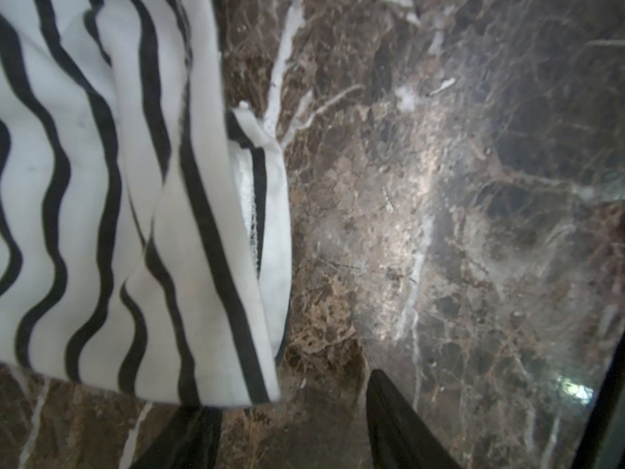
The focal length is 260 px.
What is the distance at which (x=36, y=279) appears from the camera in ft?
0.31

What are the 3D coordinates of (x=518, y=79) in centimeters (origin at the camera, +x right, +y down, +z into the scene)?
(7.3, -5.2, 9.9)

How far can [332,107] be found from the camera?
97 millimetres

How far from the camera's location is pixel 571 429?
4.44 inches

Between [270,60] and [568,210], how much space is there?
0.12 metres

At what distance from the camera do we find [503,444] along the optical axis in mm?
112

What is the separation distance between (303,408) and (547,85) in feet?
0.48

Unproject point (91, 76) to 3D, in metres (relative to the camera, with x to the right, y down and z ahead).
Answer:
(-0.079, -0.052, 0.088)

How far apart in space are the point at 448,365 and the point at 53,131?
172 millimetres

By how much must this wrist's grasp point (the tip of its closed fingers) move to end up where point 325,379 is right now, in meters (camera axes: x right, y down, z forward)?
(0.012, 0.004, 0.014)

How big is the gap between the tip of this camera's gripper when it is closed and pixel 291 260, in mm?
43

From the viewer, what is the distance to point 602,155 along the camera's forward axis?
4.04 inches

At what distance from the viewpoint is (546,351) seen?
0.358ft

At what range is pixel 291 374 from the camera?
0.11 meters

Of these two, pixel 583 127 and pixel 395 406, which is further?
pixel 583 127

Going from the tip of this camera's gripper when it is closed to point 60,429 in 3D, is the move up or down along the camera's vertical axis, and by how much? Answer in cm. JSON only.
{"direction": "down", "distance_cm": 2.8}

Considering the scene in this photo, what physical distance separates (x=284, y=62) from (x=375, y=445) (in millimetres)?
128

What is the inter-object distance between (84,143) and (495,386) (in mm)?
180

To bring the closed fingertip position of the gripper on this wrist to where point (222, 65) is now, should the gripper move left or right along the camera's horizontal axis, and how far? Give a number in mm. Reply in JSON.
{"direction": "left", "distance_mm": 26}

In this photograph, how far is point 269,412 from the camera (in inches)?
4.24

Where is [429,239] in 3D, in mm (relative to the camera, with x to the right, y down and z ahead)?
(44, 2, 103)

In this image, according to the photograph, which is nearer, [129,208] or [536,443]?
[129,208]

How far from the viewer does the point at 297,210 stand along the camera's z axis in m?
0.10

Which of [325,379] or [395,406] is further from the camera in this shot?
[325,379]

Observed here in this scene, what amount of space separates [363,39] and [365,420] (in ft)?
0.45
